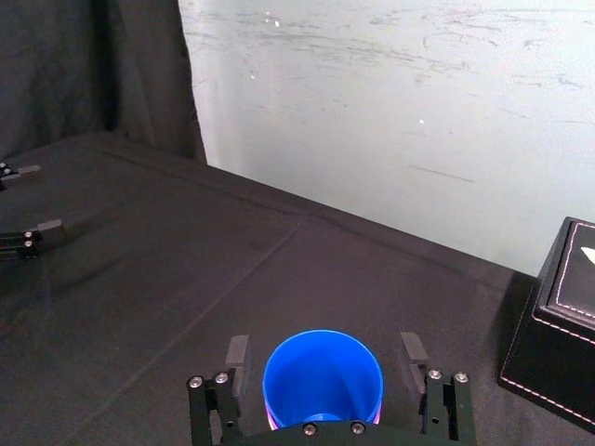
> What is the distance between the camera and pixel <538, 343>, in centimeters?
25.1 cm
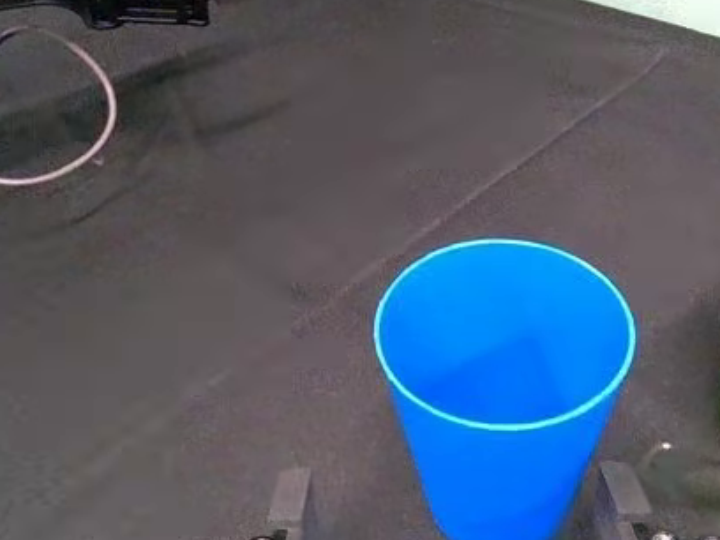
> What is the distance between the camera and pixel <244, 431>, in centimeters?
25.7 cm
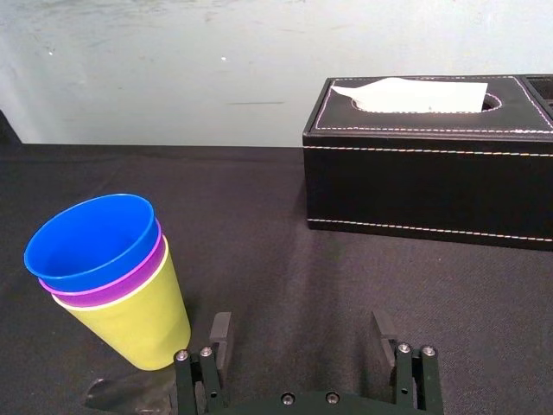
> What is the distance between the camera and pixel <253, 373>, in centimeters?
21.6 cm
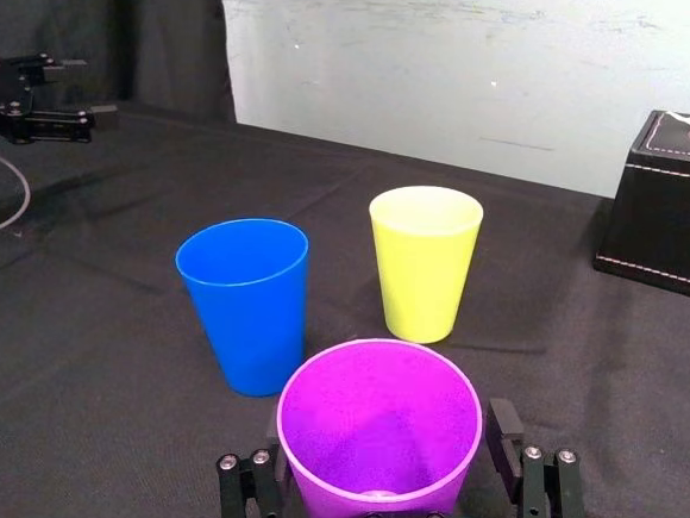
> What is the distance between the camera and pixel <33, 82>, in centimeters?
40.8 cm
